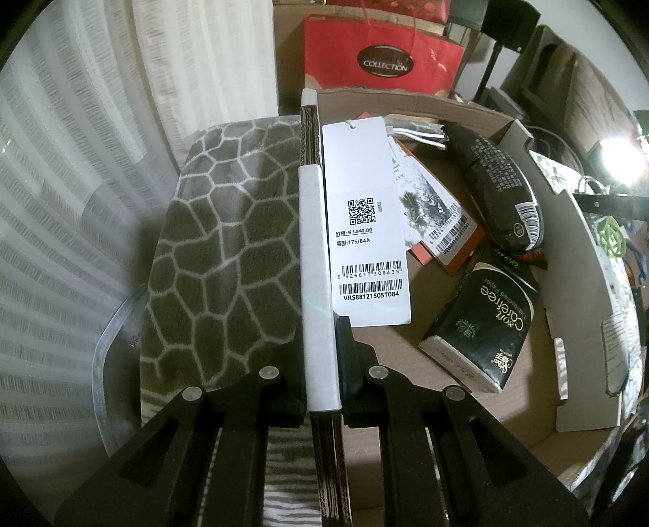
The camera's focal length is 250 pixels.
Input: Pixel [469, 414] — depth?
A) 8 cm
B) 5 cm
Output: B
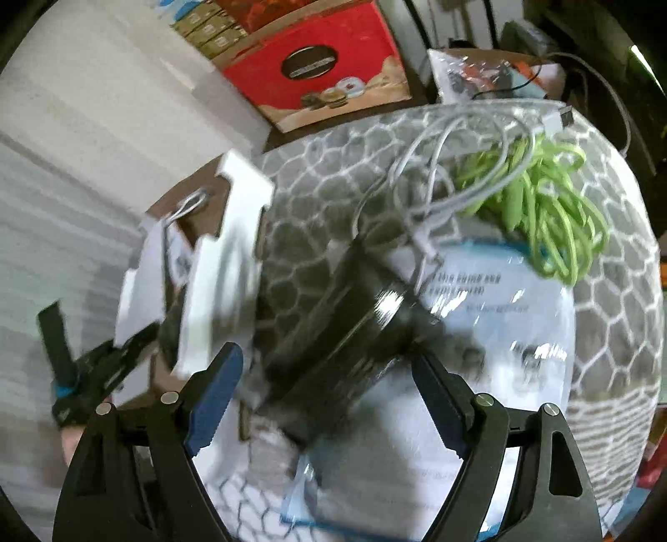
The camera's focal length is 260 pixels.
Input: Pixel [425, 264] — depth?
A) 24 cm
B) 15 cm
Output: B
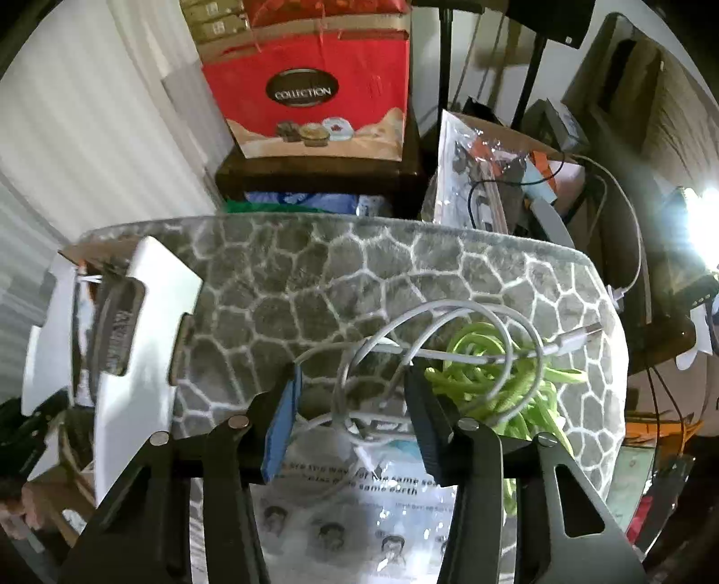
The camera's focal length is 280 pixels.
Input: Pixel [433, 445] — depth?
A) 29 cm
B) 15 cm
C) 4 cm
D) 7 cm
Output: D
